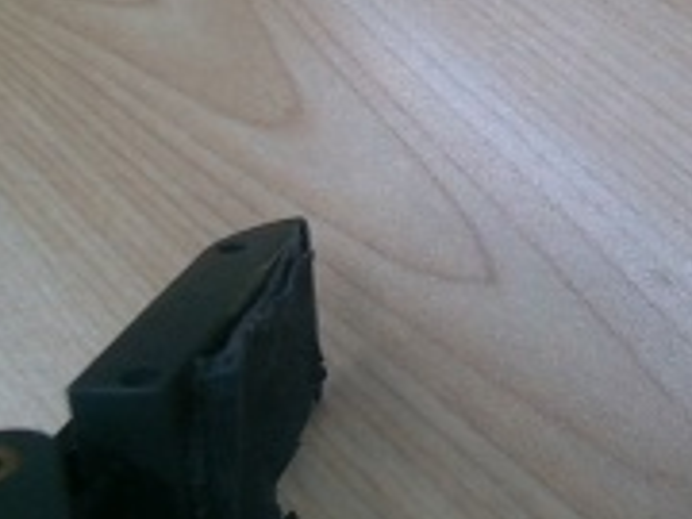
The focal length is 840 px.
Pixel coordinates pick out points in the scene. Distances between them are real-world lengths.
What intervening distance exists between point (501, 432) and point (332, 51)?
6.7 centimetres

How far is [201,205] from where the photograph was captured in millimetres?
129

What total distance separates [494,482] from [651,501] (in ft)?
0.064

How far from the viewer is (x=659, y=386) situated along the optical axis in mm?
104

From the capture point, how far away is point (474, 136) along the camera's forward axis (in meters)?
0.126

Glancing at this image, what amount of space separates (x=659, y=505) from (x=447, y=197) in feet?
0.168

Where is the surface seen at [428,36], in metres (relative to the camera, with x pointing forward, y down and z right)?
(0.135, -0.036, 0.014)

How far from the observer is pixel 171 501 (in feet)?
0.223

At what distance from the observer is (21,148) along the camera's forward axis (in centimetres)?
13.9

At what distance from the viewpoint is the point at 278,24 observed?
0.464 ft

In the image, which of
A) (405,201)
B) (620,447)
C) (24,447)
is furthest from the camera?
(405,201)

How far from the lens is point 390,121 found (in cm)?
12.9

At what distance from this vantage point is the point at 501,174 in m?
0.122

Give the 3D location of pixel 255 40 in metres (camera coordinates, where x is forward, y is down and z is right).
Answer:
(0.141, -0.036, -0.014)

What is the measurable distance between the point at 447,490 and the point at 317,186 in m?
0.048

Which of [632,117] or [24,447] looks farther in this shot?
[632,117]

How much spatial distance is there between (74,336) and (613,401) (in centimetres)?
7.3

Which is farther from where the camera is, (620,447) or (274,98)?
(274,98)

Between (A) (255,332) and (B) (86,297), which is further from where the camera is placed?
(B) (86,297)

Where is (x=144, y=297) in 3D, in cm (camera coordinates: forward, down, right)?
(12.5, 0.5, -2.7)

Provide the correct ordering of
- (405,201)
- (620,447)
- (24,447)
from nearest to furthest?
(24,447) → (620,447) → (405,201)

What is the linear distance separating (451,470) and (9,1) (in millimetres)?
109

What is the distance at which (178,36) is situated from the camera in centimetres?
14.4
